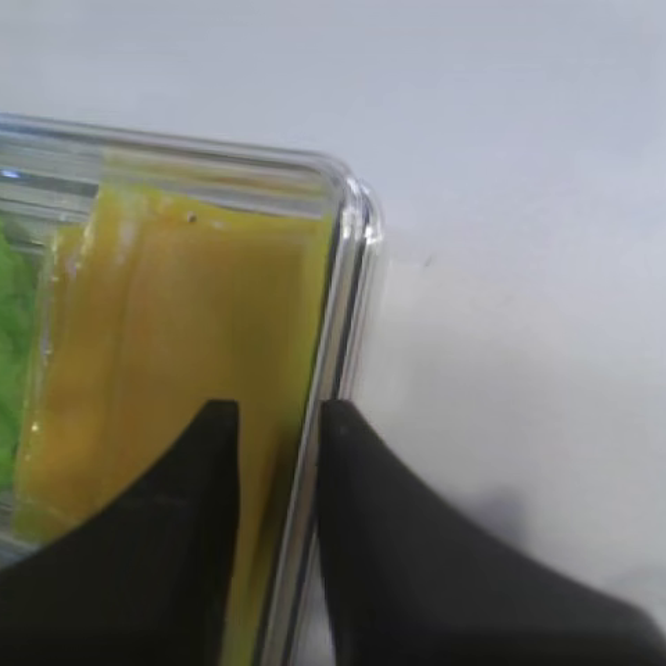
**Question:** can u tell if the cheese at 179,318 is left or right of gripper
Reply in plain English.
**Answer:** For alignment with the cheese at 179,318, the direction of travel is left.

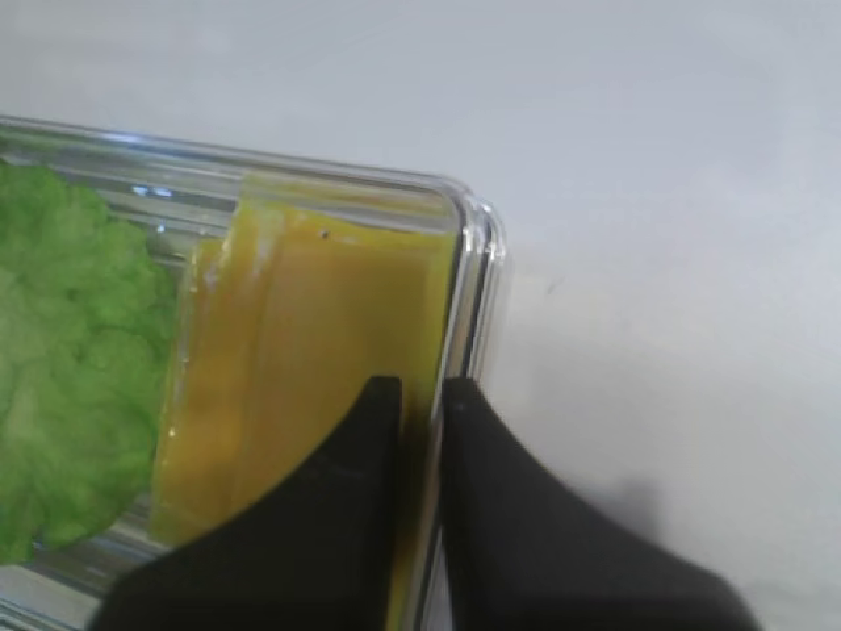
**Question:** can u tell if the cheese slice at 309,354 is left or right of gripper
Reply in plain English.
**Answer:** For alignment with the cheese slice at 309,354, the direction of travel is left.

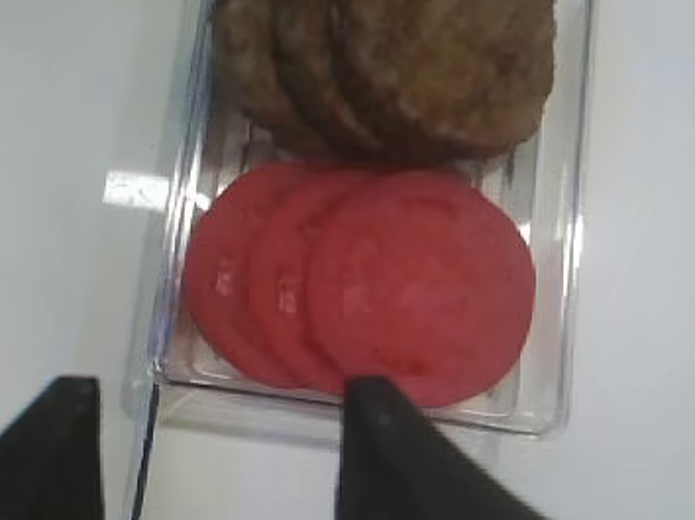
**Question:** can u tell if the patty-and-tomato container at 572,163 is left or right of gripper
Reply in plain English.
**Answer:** For alignment with the patty-and-tomato container at 572,163, the direction of travel is right.

